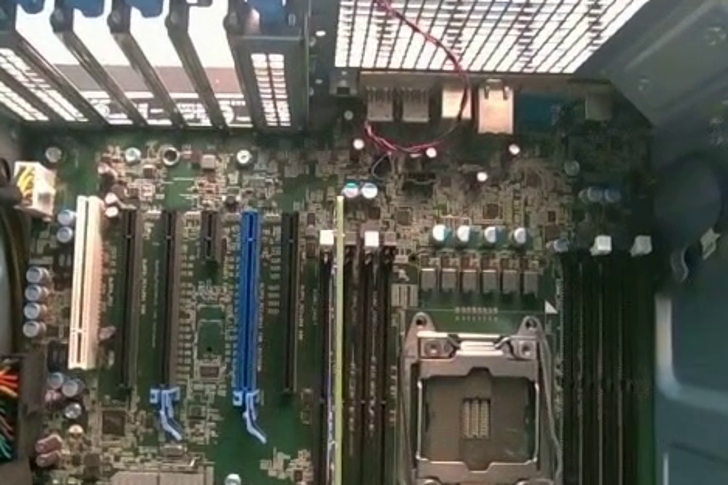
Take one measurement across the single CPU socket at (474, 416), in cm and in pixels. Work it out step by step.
Actual span ≈ 7.7 cm
Edge pixels: (401, 416), (554, 418)
Span in pixels = √((554 − 401)² + (418 − 416)²) = 153 px
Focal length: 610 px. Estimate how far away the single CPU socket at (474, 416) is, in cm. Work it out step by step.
Distance = focal length × actual span ÷ span in pixels = 610 × 7.7 ÷ 153 = 30.7 cm
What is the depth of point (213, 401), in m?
0.310
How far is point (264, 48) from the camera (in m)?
0.220
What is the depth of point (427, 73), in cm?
28.5
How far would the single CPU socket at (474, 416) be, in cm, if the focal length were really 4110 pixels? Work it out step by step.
Distance = focal length × actual span ÷ span in pixels = 4110 × 7.7 ÷ 153 = 206.8 cm
